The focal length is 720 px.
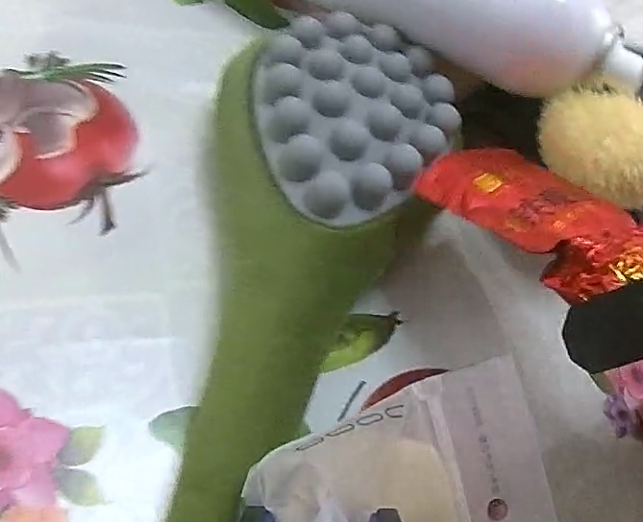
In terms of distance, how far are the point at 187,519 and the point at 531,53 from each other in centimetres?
20.6

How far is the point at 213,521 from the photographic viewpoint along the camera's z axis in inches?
7.48

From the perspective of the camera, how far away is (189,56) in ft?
1.034

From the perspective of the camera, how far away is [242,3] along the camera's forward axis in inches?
13.53

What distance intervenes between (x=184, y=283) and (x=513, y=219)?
117 mm

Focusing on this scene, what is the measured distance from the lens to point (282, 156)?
0.247 meters

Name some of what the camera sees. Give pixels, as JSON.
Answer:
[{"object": "thin clear bag", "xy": [354, 515]}]

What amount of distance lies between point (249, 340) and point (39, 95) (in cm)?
14.5

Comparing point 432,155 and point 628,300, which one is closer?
point 628,300

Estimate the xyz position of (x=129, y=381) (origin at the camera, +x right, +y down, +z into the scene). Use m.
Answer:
(-0.063, 0.039, 0.230)

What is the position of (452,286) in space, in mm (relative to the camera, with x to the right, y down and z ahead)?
(53, 10, 290)

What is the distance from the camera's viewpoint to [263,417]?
214 mm

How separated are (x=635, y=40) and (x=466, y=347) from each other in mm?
143

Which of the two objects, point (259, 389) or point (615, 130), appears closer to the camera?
point (259, 389)

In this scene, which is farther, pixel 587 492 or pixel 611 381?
pixel 611 381

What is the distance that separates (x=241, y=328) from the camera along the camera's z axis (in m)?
0.228

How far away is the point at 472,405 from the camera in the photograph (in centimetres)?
16.7

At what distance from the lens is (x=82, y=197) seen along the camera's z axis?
262 millimetres
